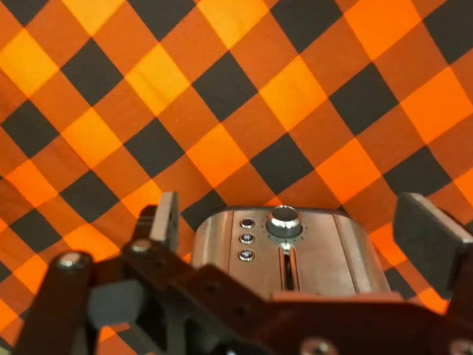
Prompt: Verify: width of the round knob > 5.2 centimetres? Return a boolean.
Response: False

